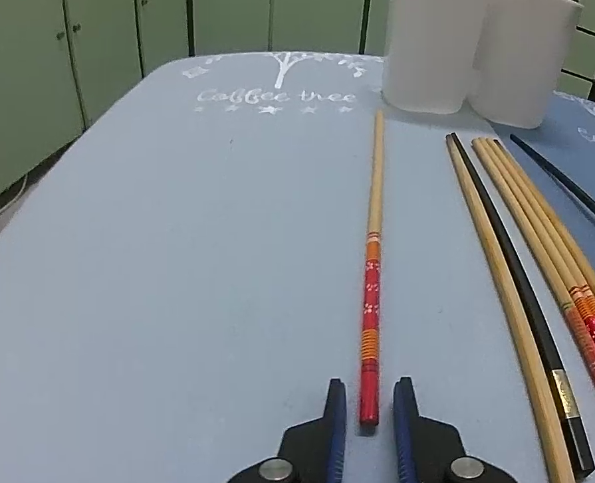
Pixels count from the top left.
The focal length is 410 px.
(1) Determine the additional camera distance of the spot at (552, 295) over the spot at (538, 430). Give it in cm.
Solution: 4.8
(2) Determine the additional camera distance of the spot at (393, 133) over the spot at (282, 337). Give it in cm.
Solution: 12.8
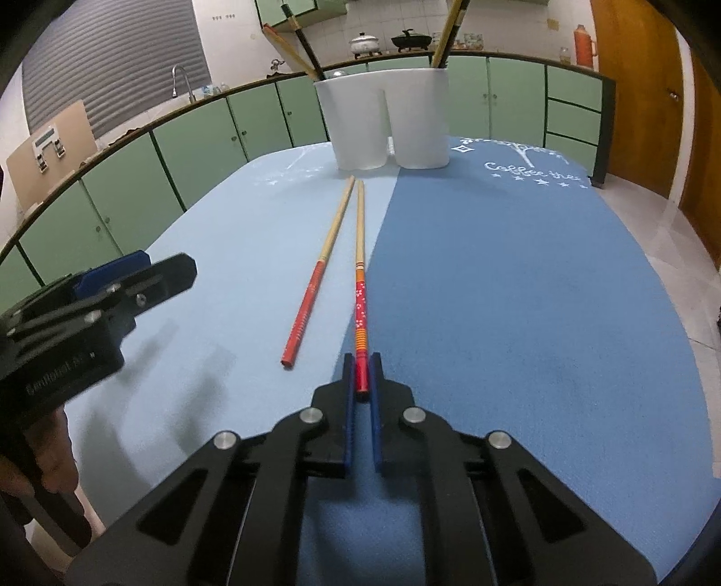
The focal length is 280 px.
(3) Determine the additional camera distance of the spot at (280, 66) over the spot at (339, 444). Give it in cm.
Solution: 173.8
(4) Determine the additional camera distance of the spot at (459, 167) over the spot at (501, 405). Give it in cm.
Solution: 18.3
